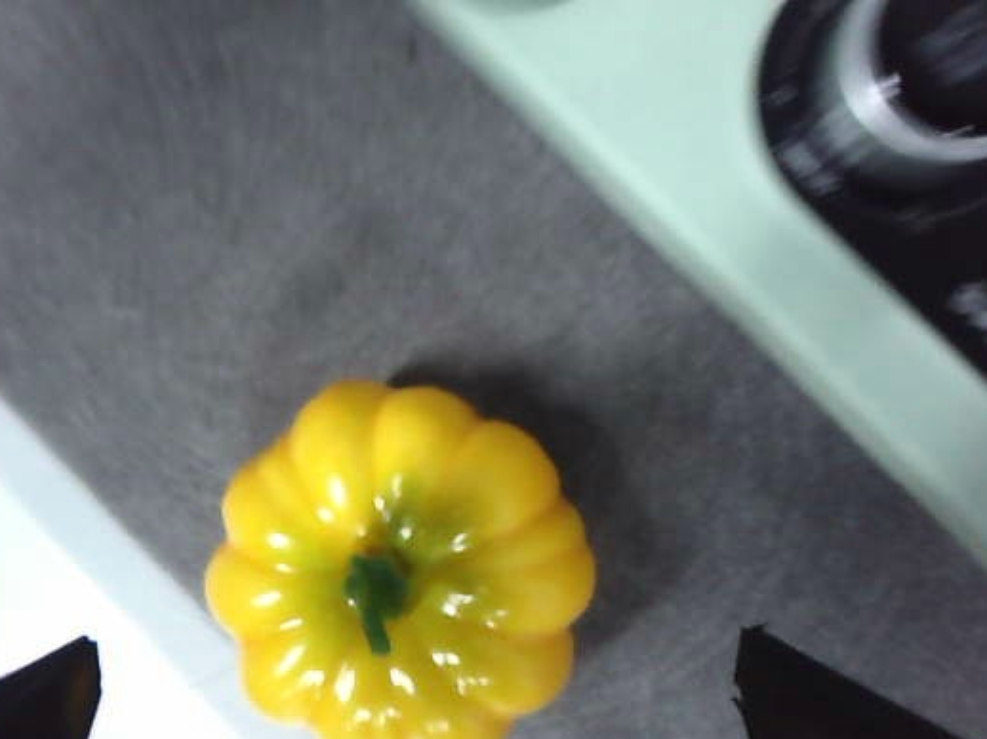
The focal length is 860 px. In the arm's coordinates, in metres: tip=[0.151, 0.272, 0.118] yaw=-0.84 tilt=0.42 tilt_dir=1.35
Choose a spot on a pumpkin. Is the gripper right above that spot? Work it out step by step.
Pumpkin: at (399, 568)
Going straight down, the gripper lands at: (478, 601)
Error right in the image: about -0.015 m
Error up in the image: about 0.006 m
Image right, in the arm's axes = (cos(yaw), sin(yaw)) = (cos(-0.84), sin(-0.84)) = (0.667, -0.745)
Image up, in the arm's axes = (-sin(yaw), cos(yaw)) = (0.745, 0.667)
Move = error right * image right + error up * image up = -0.015 * (0.667, -0.745) + 0.006 * (0.745, 0.667) = (-0.006, 0.015) m
New position = tip + move = (0.151, 0.272) + (-0.006, 0.015) = (0.145, 0.287) m
Length of the move = sqrt((-0.006)^2 + 0.015^2) = 0.016 m
Lined up (within 0.02 m)? 0.016 < 0.02, so yes
